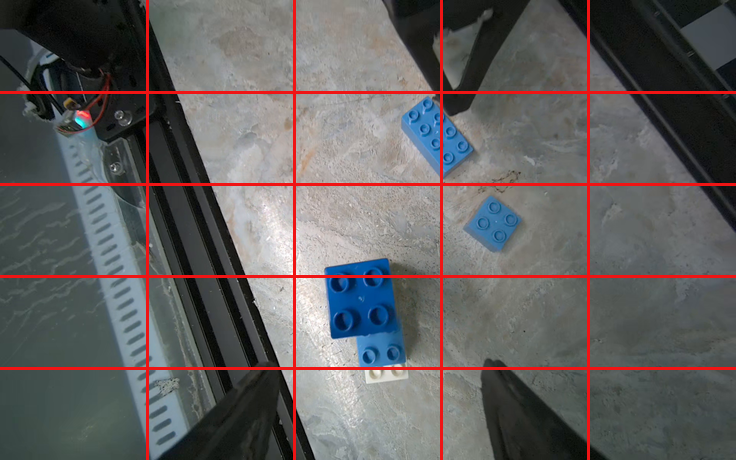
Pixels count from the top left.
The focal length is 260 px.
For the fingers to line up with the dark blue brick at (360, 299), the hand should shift 0.7 centimeters left.
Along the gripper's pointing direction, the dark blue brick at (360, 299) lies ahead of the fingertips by 3.5 centimeters.
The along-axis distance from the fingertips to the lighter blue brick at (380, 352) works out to 5.9 centimeters.
